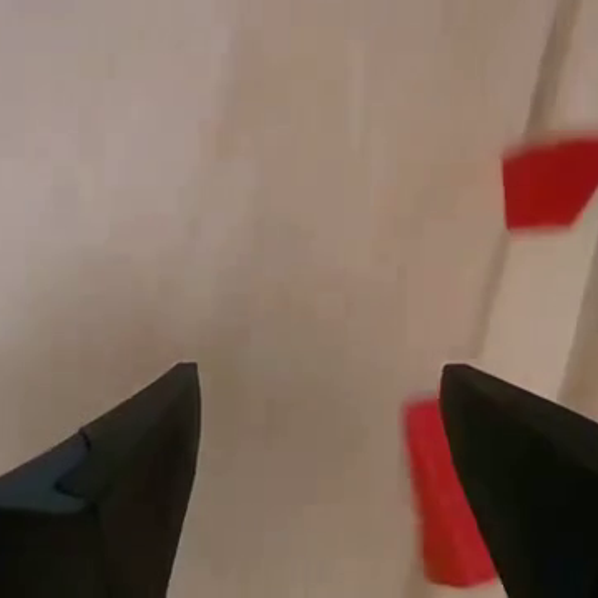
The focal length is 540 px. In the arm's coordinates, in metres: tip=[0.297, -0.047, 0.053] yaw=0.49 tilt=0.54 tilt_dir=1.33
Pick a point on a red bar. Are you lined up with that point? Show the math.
Red bar: at (441, 497)
Where the gripper would land: (228, 374)
Offset right in the image ≈ 0.073 m
Offset up in the image ≈ -0.044 m
Image right, in the arm's axes = (cos(yaw), sin(yaw)) = (cos(0.49), sin(0.49)) = (0.882, 0.471)
Image up, in the arm's axes = (-sin(yaw), cos(yaw)) = (-0.471, 0.882)
Move = offset right · image right + offset up · image up = 0.073 · (0.882, 0.471) + (-0.044) · (-0.471, 0.882) = (0.085, -0.004) m
New position = tip + move = (0.297, -0.047) + (0.085, -0.004) = (0.382, -0.051) m
Distance to move = √(0.085² + (-0.004)²) = 0.085 m
Lined up (within 0.02 m)? 0.085 ≥ 0.02, so no
